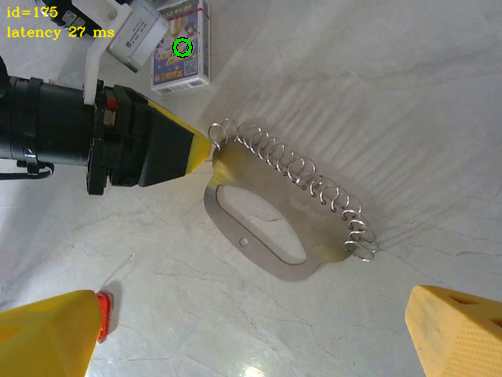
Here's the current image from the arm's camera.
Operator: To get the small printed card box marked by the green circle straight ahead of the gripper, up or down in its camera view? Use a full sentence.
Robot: For the jaws to point directly at the small printed card box marked by the green circle, the camera frame direction is up.
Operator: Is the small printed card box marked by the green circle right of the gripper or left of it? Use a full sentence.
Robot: To grasp the small printed card box marked by the green circle, the jaws have to slide left.
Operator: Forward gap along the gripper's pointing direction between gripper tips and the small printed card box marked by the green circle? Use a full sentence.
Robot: Measured along the approach axis, the fingertips are short of the small printed card box marked by the green circle by 26.5 cm.
